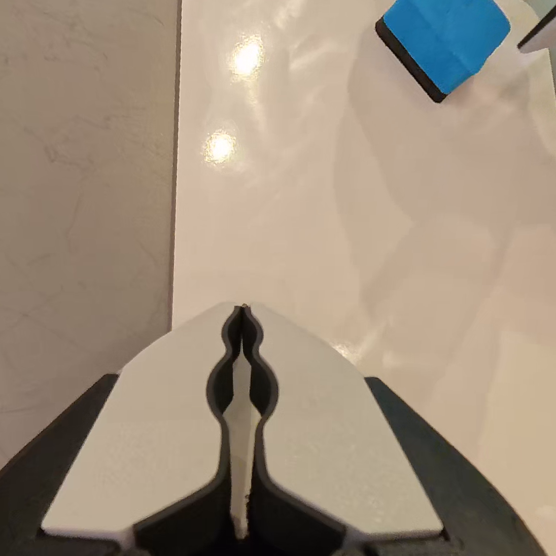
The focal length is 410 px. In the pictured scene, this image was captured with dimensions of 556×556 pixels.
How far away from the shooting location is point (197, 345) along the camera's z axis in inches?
3.99

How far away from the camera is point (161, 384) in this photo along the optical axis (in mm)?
87

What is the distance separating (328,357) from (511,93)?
23.6cm

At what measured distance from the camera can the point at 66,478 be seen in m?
0.063

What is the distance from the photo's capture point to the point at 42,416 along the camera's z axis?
10.9 cm

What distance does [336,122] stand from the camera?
0.650 ft

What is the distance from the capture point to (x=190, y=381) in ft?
0.289

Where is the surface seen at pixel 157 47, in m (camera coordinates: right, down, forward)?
(-0.048, -0.084, 0.169)

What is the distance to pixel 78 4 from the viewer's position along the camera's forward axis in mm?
159

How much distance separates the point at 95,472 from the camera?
0.064 meters

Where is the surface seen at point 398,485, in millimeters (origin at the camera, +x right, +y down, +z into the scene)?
(20, 36, 67)

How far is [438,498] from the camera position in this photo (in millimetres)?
65

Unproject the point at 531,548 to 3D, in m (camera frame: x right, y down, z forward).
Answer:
(0.037, 0.041, 0.059)
